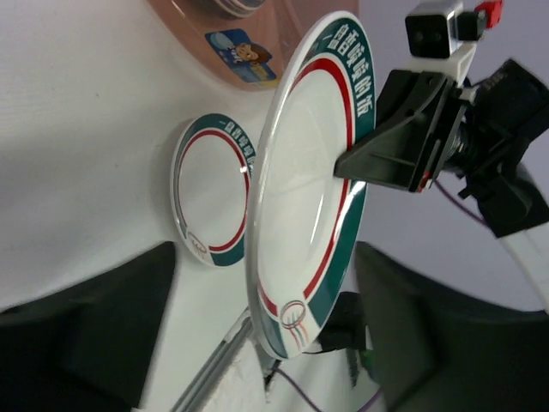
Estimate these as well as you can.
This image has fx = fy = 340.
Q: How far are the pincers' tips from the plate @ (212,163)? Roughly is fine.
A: 0.31 m
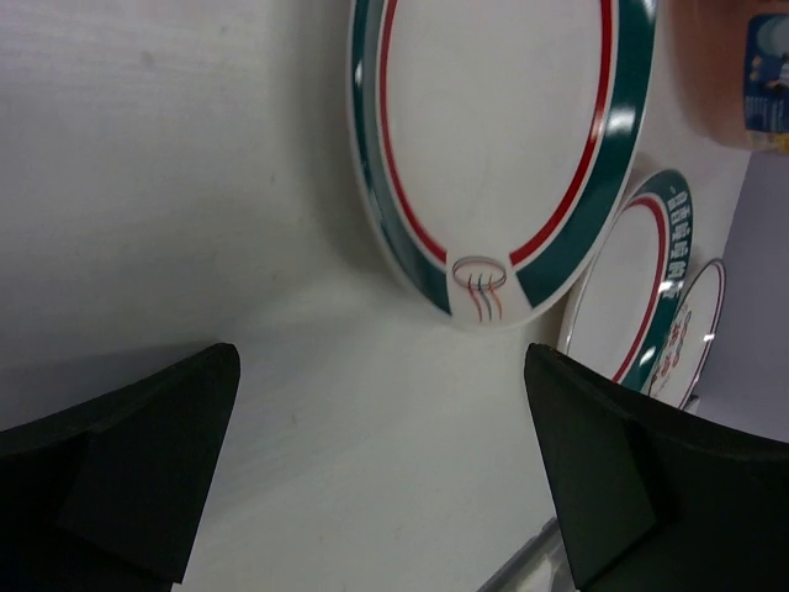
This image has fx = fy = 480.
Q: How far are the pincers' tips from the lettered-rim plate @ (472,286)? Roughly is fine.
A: 0.07 m
